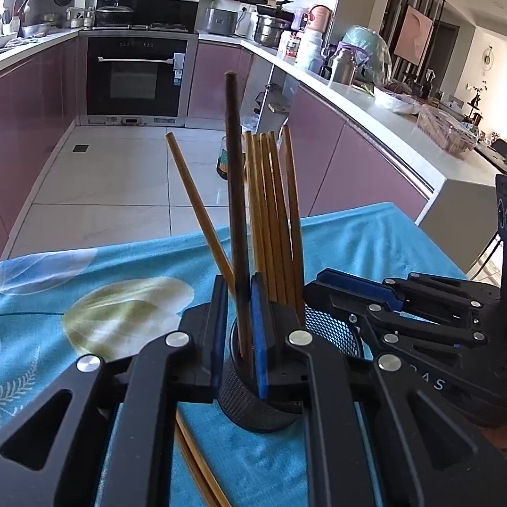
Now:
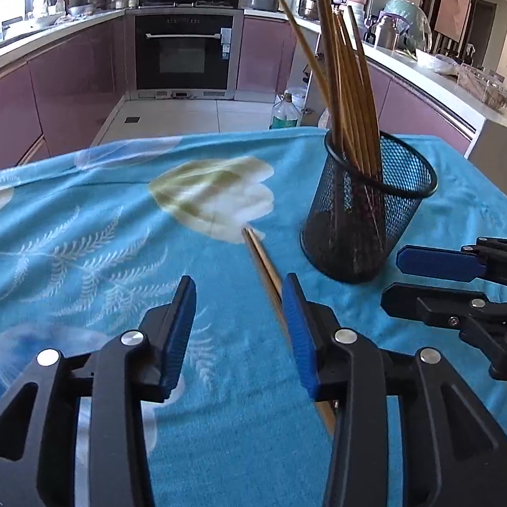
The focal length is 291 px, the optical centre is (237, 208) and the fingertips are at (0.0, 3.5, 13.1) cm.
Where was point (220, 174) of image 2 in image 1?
[135, 305]
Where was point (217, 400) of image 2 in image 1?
out of view
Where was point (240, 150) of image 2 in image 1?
[159, 266]
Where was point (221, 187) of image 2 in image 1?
[135, 323]
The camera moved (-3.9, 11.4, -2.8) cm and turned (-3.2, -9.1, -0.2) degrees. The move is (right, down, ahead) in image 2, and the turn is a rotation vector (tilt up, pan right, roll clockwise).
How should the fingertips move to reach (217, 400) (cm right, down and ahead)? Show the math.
Match in image 1: out of view, so can't triangulate
Estimated depth ≈ 14.5 cm
Right of the camera ≈ -1.2 cm
Down from the camera ≈ 11.4 cm
From the fingertips = (right, down, depth) − fingertips = (-1.2, 11.4, 14.5) − (0.0, 3.5, 13.1) = (-1.2, 7.9, 1.4) cm
Is that point where the fingertips would close? no
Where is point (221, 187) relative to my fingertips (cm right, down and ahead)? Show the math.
Match in image 1: (135, 323)
Lens distortion: too large to triangulate
Estimated depth ≈ 29.1 cm
Right of the camera = (x − centre x) × depth / focal length = (221 − 237) × 29.1 / 291 = -1.6 cm
Down from the camera = (y − centre y) × depth / focal length = (187 − 208) × 29.1 / 291 = -2.1 cm
From the fingertips = (right, down, depth) − fingertips = (-1.6, -2.1, 29.1) − (0.0, 3.5, 13.1) = (-1.6, -5.6, 16.0) cm
Is that point where the fingertips would close? no
